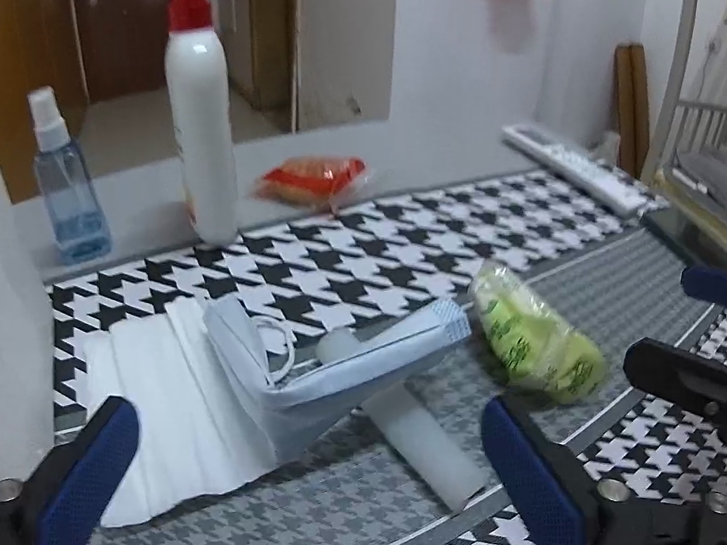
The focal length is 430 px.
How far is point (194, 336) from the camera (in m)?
0.222
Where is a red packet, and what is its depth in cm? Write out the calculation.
Location: (313, 180)
Edges: (258, 183), (353, 183)
Size in the image = 353 - 258 = 95 px
Actual size ≈ 7.7 cm
Distance from the camera = focal length · actual size / size in the image = 430 · 7.7 / 95 = 34.9 cm
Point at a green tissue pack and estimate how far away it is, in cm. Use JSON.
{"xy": [537, 341], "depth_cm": 18.8}
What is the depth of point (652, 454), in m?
0.161
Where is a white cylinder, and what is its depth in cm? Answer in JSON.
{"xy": [418, 433], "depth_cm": 17.7}
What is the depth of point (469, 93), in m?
1.394
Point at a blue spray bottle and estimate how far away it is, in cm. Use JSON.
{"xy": [67, 187], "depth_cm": 26.0}
